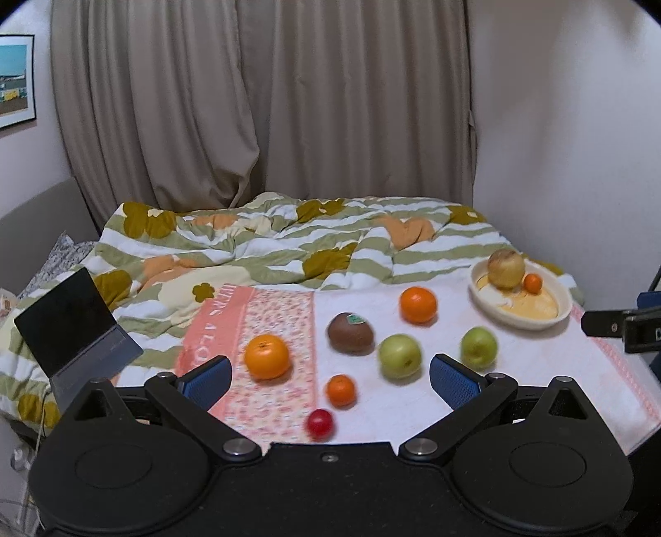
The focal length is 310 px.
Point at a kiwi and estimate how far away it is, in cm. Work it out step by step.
Location: (350, 334)
Edges: (326, 332), (373, 332)
Size in the image = 373 - 326 = 47 px
Actual size: about 6.1 cm
Distance = focal length * actual size / size in the image = 310 * 6.1 / 47 = 40.2 cm
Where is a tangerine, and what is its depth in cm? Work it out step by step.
Location: (267, 353)
Edges: (244, 360), (289, 353)
Size in the image = sqrt((289 - 244)^2 + (360 - 353)^2) = 46 px
Actual size: about 5.6 cm
Distance = focal length * actual size / size in the image = 310 * 5.6 / 46 = 37.7 cm
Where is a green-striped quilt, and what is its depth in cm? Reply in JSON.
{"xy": [155, 263], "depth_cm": 91.9}
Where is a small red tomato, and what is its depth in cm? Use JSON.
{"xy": [320, 426], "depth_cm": 29.4}
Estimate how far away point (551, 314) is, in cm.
42.3
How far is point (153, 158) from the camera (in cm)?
120.8
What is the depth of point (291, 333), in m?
0.44
